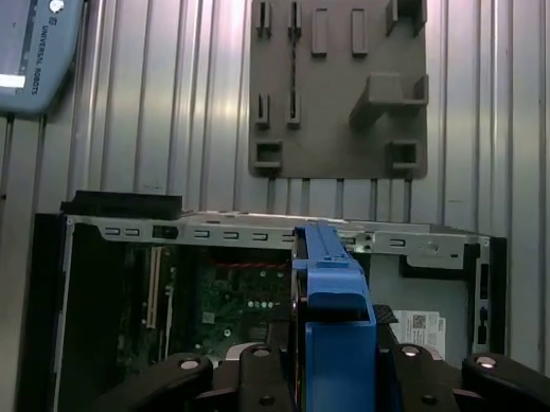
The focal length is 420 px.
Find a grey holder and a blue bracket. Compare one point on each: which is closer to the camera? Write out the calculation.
Grey holder: at (339, 88), depth: about 49.2 cm
Blue bracket: at (341, 338), depth: about 12.5 cm
Compare the depths: 12.5 < 49.2
Answer: blue bracket
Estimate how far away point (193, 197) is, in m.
0.493
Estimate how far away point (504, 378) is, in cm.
10.3
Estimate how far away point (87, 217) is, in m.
0.322
